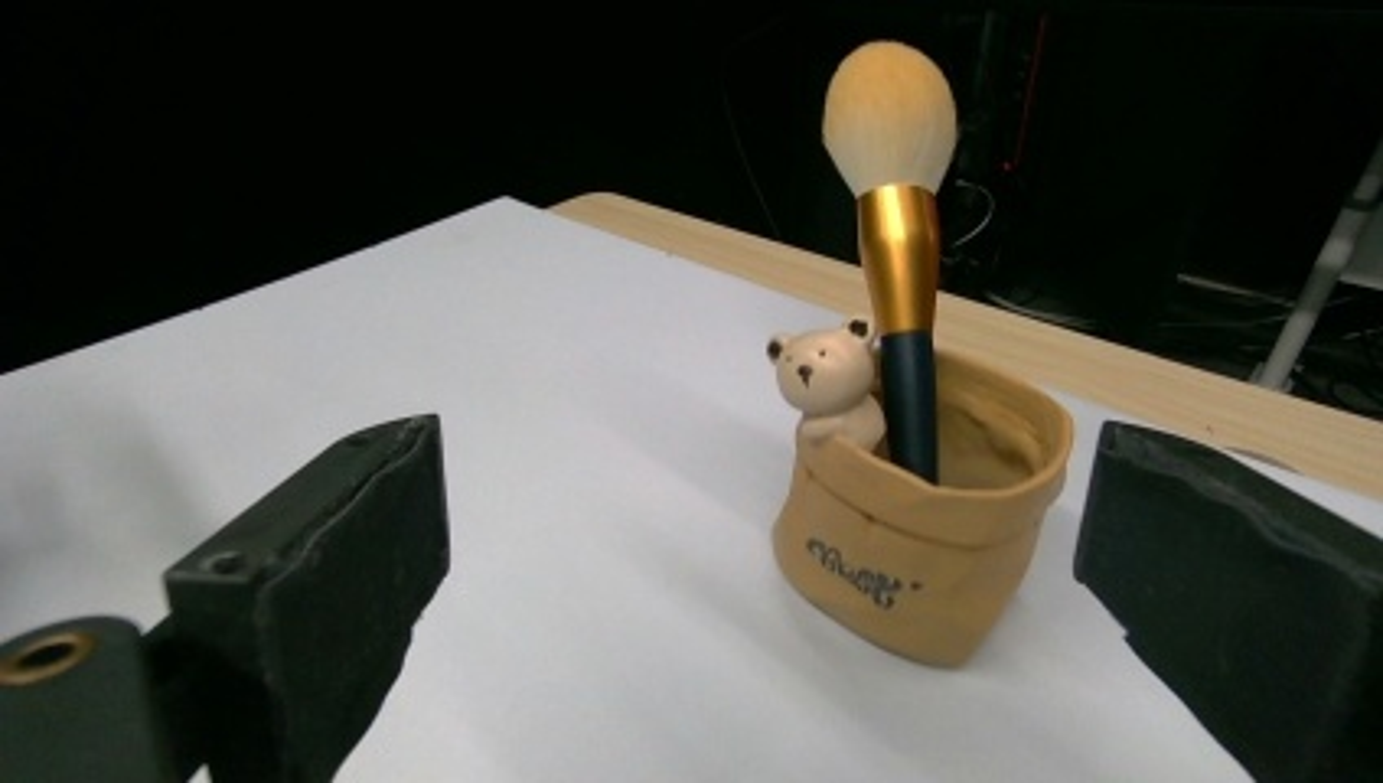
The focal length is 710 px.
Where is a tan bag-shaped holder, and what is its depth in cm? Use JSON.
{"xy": [901, 549], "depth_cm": 20.1}
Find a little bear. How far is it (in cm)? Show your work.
Position in the image: (823, 360)
Edges: (821, 330), (829, 434)
Apparent span = sqrt((829 - 821)**2 + (434 - 330)**2) = 104 px
Actual span ~ 3.0 cm
Distance from the camera = focal length * actual span / apparent span = 710 * 3.0 / 104 = 20.5 cm
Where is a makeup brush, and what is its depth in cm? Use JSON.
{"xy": [892, 106], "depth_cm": 21.6}
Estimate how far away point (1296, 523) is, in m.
0.07
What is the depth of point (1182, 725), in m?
0.20
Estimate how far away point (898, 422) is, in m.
0.22
